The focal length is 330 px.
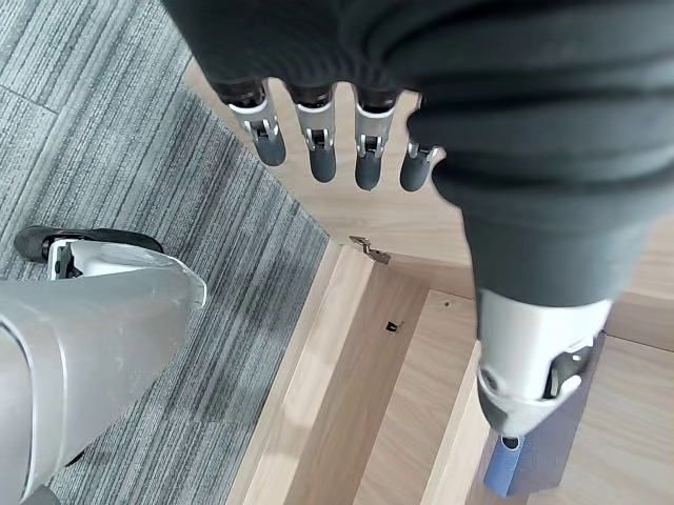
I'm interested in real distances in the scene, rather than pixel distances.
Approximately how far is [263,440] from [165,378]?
24.9 centimetres

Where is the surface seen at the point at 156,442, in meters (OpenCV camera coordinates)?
(-0.358, 0.329, 0.636)

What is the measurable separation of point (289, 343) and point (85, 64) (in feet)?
1.995

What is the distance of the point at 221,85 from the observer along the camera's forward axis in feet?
0.332

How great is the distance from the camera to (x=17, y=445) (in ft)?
0.350

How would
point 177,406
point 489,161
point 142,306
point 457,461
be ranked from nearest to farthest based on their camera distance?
point 489,161
point 142,306
point 457,461
point 177,406

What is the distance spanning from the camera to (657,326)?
0.444 metres

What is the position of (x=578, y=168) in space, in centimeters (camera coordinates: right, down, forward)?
(3.4, -1.5, 4.8)

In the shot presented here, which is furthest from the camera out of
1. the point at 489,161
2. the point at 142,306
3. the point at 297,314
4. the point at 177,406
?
the point at 297,314

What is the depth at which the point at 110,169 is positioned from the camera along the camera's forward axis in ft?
1.749

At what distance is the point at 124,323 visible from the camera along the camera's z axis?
0.595 feet

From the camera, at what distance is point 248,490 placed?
704 millimetres

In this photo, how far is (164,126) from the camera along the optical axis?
1.853 ft

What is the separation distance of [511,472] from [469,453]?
9.1 centimetres

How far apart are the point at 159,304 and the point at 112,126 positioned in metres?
0.456

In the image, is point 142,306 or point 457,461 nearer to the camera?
point 142,306

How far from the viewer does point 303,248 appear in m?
0.746

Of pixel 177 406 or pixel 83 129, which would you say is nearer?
pixel 83 129

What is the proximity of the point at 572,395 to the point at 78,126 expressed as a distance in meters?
0.900

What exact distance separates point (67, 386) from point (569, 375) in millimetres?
173

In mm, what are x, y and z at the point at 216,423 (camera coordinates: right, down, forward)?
(-267, 321, 698)

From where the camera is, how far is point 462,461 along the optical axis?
44.9 centimetres
